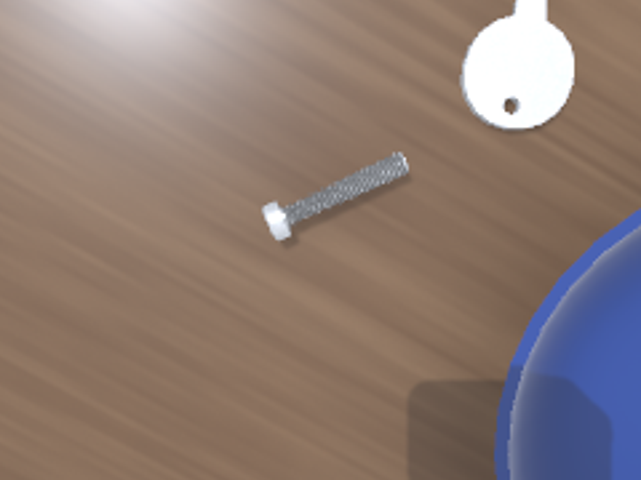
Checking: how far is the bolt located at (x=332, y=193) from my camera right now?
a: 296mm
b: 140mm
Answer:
b
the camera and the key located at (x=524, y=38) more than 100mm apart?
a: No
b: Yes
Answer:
b
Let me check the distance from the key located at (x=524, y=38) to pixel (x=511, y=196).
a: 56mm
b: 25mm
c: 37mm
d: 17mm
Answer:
c
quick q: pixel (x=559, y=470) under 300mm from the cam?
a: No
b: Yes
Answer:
b
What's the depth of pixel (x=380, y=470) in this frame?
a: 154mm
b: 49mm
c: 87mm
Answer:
a
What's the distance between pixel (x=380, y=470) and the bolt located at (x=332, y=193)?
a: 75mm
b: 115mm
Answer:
a
